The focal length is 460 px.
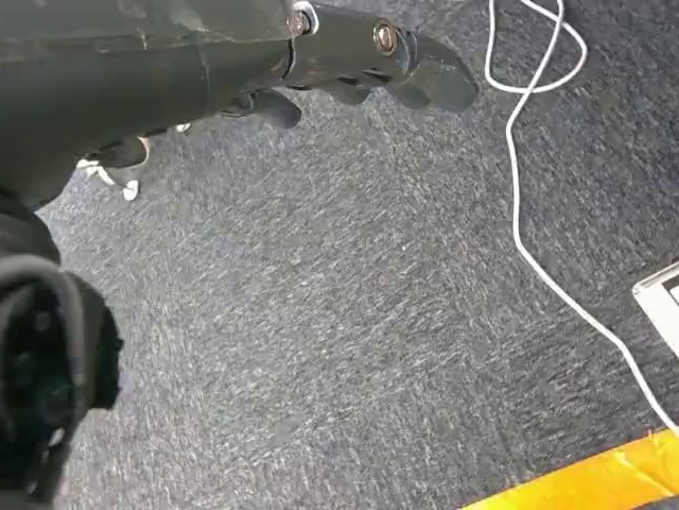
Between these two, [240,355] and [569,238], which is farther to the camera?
[240,355]

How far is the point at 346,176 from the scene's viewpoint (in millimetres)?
766

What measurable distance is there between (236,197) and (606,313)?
0.678 metres

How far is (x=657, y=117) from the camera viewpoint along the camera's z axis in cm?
51.7

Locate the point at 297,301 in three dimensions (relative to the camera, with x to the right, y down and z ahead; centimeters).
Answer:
(-6.8, 7.7, 76.1)

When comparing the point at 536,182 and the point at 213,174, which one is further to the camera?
the point at 213,174

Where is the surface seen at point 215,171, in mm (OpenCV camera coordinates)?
(-255, -173, 964)

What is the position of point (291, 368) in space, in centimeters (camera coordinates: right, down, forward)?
(-7.6, 18.1, 73.5)

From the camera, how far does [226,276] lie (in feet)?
2.852

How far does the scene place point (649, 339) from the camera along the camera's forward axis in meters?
0.470

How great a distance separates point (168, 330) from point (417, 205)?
1.853ft

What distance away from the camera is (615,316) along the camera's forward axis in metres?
0.494

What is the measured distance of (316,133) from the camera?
0.827 m

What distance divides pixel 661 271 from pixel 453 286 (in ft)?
0.800

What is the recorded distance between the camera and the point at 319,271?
75.0cm

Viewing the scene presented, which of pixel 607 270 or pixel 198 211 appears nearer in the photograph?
pixel 607 270

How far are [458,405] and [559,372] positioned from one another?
0.432 ft

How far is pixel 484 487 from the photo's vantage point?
0.533m

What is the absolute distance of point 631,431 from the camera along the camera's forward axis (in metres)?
0.461

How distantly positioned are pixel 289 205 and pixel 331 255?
14.1 centimetres

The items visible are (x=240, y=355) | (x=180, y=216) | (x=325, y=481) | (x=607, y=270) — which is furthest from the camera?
(x=180, y=216)

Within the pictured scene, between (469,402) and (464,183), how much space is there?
0.981 ft

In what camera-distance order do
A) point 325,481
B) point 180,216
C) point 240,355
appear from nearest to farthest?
point 325,481
point 240,355
point 180,216
